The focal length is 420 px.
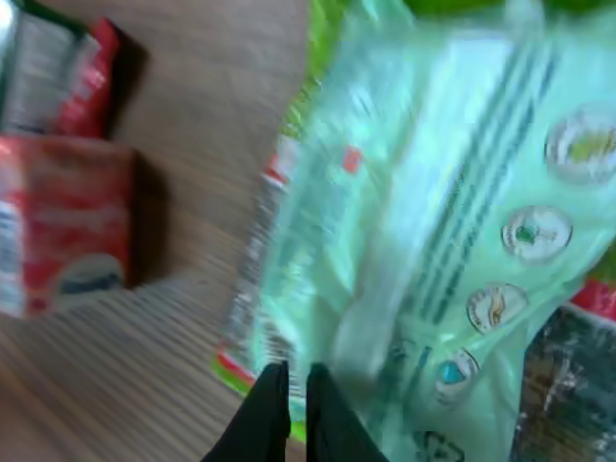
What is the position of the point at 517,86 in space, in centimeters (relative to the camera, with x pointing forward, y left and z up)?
(7.9, -4.0, 2.7)

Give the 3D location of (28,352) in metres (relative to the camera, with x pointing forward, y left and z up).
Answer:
(0.264, 0.182, -0.079)

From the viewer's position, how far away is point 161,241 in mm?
195

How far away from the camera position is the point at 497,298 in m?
0.09

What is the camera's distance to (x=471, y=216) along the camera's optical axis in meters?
0.09

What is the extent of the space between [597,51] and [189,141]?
0.15m

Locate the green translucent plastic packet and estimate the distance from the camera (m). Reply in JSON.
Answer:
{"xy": [469, 193], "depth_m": 0.086}

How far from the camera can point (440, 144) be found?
87mm

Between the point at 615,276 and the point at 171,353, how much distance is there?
0.18 meters

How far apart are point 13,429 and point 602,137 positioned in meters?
0.37

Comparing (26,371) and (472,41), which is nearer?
(472,41)

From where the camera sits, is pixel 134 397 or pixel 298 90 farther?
pixel 134 397

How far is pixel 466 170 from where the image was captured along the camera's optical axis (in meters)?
0.09

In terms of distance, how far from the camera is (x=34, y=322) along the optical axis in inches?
10.10

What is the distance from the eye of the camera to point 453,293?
0.09 m

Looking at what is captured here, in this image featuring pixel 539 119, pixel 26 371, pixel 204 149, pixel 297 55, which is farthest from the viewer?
pixel 26 371

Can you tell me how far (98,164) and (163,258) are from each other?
0.05 meters

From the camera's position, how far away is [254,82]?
0.16 meters

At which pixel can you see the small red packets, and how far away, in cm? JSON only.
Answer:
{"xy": [58, 225], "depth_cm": 16.8}
